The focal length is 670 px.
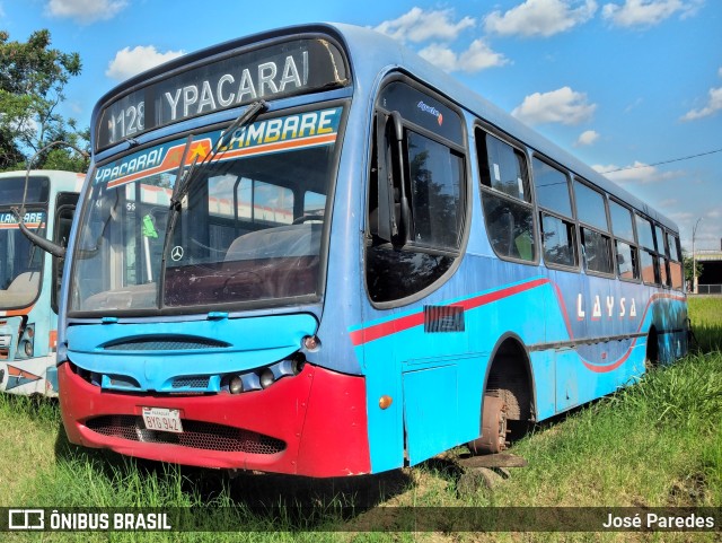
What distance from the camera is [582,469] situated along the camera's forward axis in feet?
17.0

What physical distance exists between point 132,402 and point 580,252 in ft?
17.1

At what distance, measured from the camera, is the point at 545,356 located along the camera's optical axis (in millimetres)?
6047

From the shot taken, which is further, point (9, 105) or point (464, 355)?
point (9, 105)

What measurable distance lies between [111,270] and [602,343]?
5.70 metres

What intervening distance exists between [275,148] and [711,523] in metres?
3.70

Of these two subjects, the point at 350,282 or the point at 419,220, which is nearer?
the point at 350,282

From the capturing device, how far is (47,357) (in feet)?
24.7

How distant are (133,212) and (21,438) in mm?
3150

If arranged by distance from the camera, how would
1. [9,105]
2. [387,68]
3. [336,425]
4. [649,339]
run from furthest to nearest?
1. [9,105]
2. [649,339]
3. [387,68]
4. [336,425]

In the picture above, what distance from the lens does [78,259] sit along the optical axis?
189 inches

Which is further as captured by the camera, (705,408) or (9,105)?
(9,105)

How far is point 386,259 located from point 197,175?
129 cm

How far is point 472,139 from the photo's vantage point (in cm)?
508

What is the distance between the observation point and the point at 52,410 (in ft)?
23.2

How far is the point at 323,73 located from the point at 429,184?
1025 mm

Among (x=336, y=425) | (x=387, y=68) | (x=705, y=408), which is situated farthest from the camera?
(x=705, y=408)

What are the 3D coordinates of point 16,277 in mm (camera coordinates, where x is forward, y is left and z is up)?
(7785, 4020, -66)

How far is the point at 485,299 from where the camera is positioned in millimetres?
4949

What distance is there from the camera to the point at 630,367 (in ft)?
30.1

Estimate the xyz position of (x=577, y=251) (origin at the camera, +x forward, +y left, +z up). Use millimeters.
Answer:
(7293, -2361, 222)

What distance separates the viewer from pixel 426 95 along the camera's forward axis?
4.52 meters

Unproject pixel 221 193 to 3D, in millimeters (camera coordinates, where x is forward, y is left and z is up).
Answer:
(4152, 867, 484)
